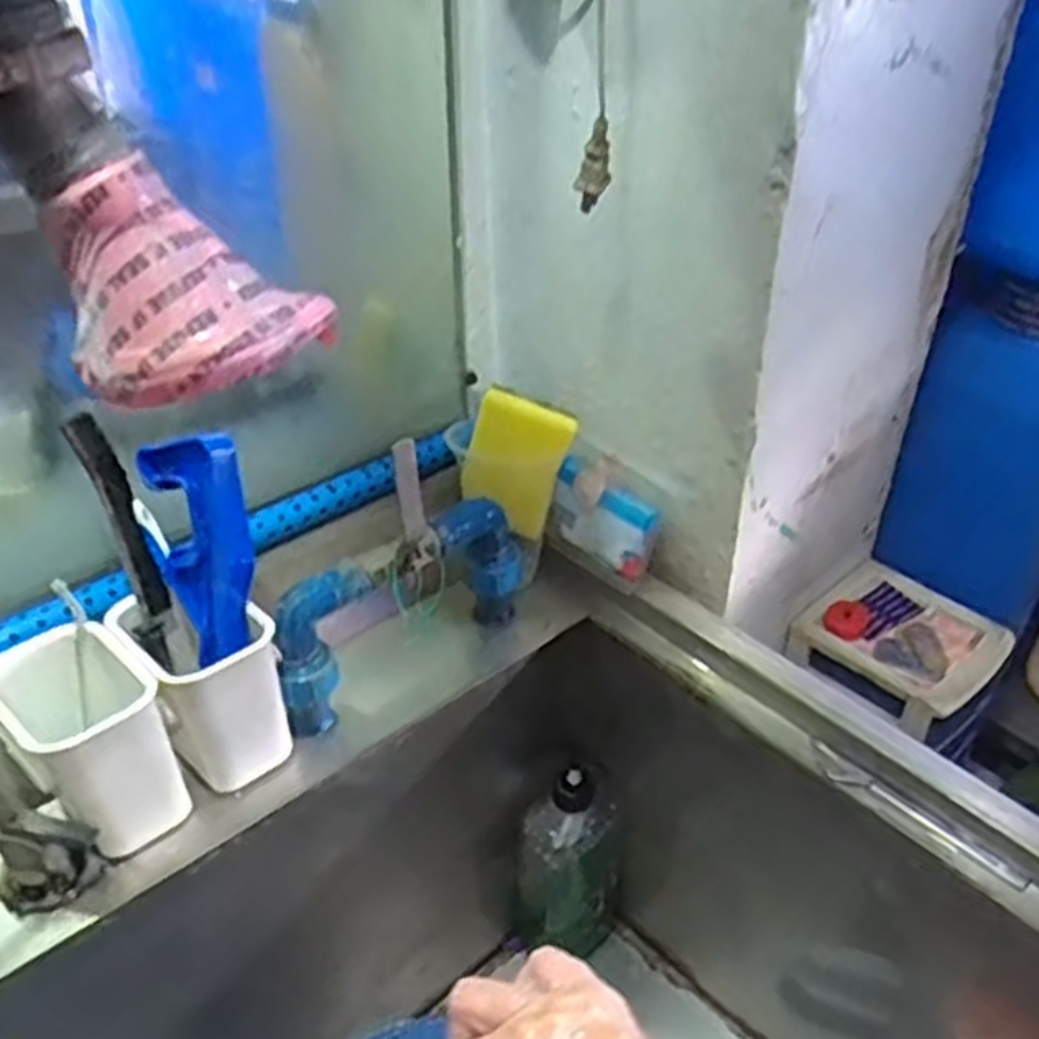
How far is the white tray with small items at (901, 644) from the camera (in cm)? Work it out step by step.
Edges: (800, 614), (981, 712)
Real size ≈ 18.9 cm
Apparent size = √((981 - 800)² + (712 - 614)²) = 206 px
Focal length ≈ 980 px
Distance from the camera = focal length × real size / apparent size = 980 × 18.9 / 206 = 89.9 cm
